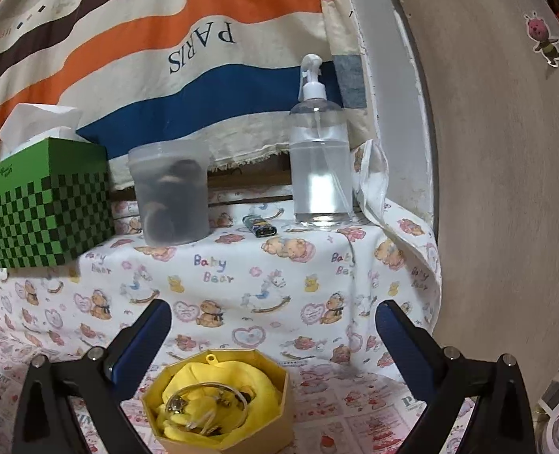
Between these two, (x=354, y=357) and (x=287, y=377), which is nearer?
(x=287, y=377)

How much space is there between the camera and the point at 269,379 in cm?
18.6

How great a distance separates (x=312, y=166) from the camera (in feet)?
0.872

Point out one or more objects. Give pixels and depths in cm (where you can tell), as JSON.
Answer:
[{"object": "clear spray bottle", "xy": [319, 161]}, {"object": "frosted plastic cup", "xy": [169, 193], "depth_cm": 21.8}, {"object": "wall", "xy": [513, 161]}, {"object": "lighter", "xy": [259, 227], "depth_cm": 24.3}, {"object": "octagonal gold box", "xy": [220, 410], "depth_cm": 15.1}]

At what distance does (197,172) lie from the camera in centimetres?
23.2

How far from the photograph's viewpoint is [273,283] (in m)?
0.221

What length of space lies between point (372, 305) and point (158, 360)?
25.4 cm

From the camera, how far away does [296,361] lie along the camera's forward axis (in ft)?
0.815

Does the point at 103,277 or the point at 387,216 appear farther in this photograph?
the point at 387,216

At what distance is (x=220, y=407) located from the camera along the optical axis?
0.154 m

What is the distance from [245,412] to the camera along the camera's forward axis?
0.145 meters

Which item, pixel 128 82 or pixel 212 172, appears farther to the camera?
pixel 212 172

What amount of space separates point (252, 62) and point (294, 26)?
76mm

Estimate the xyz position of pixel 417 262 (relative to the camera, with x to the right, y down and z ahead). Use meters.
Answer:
(0.165, 0.042, 0.253)

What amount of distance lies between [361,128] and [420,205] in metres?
0.121

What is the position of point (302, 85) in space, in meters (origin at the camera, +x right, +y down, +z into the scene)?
(0.030, -0.179, 0.268)

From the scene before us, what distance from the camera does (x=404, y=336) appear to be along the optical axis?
0.245 ft

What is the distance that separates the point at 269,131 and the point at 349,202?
0.122m
